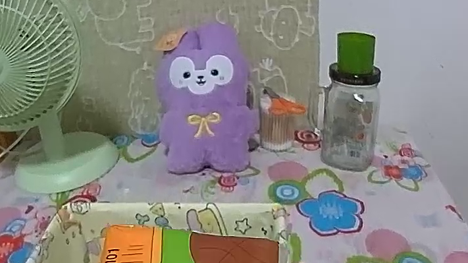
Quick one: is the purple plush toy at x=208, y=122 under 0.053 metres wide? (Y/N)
N
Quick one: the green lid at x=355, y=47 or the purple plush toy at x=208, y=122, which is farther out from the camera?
purple plush toy
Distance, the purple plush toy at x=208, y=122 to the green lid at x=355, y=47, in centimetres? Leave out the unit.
22.0
